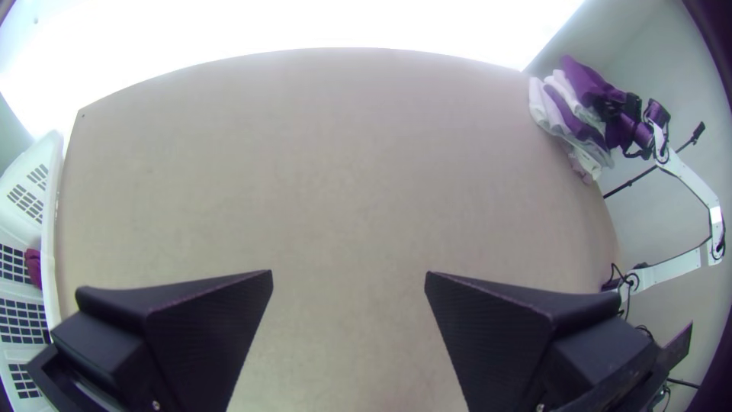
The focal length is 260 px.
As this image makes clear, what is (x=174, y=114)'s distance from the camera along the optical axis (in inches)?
11.52

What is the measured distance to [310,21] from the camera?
54.3 cm

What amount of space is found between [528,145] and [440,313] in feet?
1.763

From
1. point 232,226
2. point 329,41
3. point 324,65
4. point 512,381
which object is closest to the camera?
point 512,381

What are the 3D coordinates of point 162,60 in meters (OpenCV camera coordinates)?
(-0.469, -0.382, 0.462)

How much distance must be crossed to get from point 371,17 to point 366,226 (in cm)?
60.9

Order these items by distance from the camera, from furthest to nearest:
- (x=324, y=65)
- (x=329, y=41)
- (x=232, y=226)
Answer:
(x=329, y=41)
(x=324, y=65)
(x=232, y=226)

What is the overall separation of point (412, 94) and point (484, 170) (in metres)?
0.175

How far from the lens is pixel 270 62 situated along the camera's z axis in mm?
363

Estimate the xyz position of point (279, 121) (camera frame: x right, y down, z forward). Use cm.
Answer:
(-9.0, -11.8, 32.5)

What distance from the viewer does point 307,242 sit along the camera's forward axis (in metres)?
0.277

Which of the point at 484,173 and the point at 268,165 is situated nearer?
the point at 268,165

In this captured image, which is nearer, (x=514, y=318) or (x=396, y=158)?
(x=514, y=318)

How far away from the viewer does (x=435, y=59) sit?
1.575ft

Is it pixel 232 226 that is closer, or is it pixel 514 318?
pixel 514 318

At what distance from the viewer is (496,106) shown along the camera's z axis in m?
0.474

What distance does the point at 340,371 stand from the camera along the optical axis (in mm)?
234

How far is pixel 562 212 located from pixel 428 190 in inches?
13.81

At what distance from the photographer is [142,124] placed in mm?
275

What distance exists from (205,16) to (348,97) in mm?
436

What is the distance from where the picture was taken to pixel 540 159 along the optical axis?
45.4 centimetres

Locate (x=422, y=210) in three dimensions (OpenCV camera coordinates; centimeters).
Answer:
(9.5, -0.1, 32.6)

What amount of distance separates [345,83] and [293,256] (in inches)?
10.88
